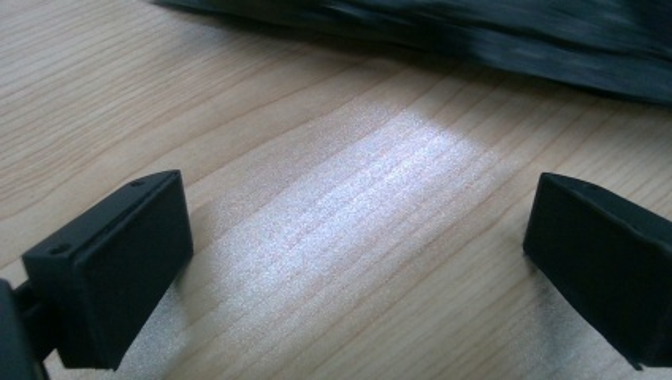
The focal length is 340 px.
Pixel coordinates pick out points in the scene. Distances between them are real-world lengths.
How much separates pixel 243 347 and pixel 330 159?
0.188ft

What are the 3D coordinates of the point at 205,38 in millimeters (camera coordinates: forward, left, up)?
(125, 47, 55)

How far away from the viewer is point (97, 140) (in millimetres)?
107

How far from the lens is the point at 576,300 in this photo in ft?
0.240

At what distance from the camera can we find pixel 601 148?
109 millimetres

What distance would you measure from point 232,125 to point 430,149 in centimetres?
6.3

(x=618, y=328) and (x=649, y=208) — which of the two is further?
(x=649, y=208)

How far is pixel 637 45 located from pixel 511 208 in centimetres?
7.5

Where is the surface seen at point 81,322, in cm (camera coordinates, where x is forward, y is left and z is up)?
(5.6, 4.2, -2.2)

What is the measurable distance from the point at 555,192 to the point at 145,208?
3.47 inches

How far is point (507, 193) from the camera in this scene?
0.336ft

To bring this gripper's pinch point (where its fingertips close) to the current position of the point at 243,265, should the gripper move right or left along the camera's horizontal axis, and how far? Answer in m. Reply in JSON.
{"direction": "left", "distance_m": 0.035}

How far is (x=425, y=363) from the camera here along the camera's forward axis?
84mm

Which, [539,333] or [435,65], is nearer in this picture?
[539,333]

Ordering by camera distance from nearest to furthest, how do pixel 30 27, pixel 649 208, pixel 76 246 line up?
1. pixel 76 246
2. pixel 649 208
3. pixel 30 27

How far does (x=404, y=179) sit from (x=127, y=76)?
0.100 metres

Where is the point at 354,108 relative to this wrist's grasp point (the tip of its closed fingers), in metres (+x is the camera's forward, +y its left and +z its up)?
(0.001, 0.004, 0.033)

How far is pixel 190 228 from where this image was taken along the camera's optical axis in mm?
97

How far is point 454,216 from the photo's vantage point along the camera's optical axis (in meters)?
0.099

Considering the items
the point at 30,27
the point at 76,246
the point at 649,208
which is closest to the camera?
the point at 76,246

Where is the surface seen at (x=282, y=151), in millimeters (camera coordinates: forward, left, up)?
(107, 16, 12)

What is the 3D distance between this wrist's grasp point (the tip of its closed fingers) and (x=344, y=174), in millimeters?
16

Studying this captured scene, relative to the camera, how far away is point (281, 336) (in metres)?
0.086

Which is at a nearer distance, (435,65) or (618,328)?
(618,328)

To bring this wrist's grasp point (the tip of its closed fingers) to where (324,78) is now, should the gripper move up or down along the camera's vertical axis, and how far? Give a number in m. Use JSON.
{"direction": "up", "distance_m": 0.045}

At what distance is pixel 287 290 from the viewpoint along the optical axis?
0.297 feet
